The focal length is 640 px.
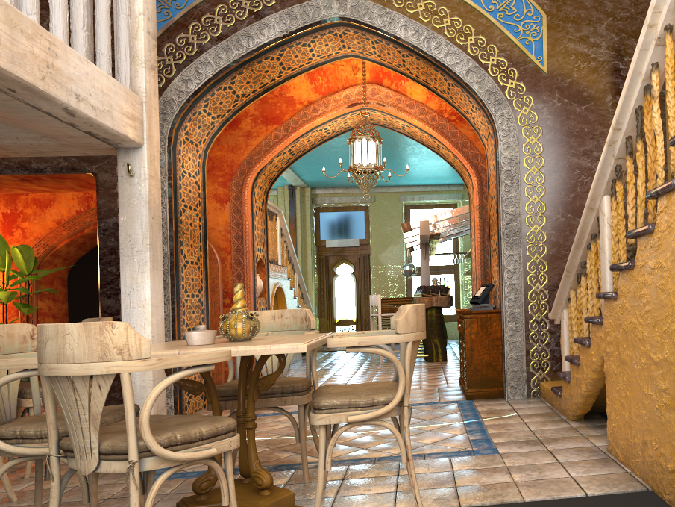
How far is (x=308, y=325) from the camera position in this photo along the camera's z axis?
196 inches

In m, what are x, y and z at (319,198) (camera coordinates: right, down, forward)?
(-0.46, -1.53, 18.59)

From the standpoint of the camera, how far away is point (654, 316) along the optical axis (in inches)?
131

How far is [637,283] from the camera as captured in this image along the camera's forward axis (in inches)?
142

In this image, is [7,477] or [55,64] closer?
[55,64]

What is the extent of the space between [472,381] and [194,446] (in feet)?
15.4

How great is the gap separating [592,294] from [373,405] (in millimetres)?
2397

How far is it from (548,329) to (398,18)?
394 cm

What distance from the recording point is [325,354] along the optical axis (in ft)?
50.9

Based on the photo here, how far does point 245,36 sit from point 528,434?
5274mm

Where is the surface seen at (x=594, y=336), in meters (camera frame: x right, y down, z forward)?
(1.97, 0.63, 4.60)

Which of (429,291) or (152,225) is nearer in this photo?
(152,225)

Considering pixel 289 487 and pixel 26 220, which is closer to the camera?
pixel 289 487

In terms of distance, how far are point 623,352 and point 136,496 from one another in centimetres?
288

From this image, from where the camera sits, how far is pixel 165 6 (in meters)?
7.79

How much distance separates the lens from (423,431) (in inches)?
222

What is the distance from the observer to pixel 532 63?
23.8 ft

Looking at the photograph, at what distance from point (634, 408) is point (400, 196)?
14843 millimetres

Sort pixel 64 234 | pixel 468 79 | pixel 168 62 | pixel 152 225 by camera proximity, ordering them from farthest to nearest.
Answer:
pixel 64 234 > pixel 168 62 > pixel 468 79 > pixel 152 225

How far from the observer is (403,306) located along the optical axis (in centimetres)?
419

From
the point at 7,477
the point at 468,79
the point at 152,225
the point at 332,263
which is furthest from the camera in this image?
the point at 332,263

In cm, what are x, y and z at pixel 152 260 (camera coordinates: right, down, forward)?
(-138, 6, 546)

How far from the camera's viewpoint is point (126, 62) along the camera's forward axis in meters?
5.32
